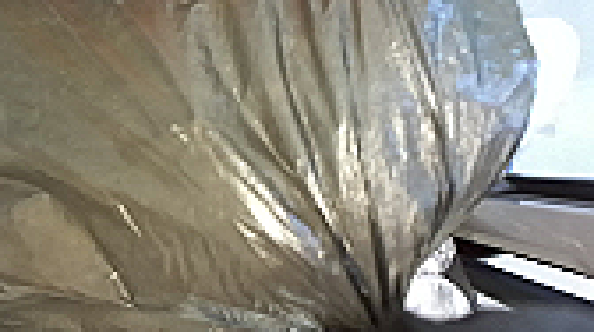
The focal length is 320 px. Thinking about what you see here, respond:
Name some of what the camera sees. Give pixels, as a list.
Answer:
- trash bag (291, 132)

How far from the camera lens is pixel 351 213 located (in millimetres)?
124

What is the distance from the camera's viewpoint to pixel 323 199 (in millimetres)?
124

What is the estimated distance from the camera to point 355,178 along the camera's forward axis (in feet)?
0.407

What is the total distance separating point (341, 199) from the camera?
0.124m

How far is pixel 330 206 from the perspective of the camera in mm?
124

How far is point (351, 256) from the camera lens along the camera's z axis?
12.4cm
